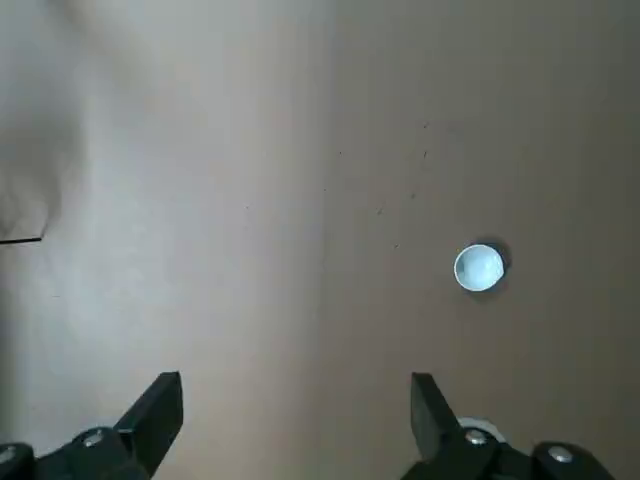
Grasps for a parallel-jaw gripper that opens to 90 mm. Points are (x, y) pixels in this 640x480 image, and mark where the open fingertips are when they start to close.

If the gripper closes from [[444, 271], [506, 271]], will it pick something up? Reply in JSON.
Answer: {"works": true}

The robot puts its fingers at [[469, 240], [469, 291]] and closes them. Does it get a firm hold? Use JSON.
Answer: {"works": true}

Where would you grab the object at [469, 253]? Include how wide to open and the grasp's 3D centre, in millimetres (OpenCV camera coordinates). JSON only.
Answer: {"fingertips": [[456, 289], [494, 241]], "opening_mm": 87, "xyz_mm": [221, 35, 554]}

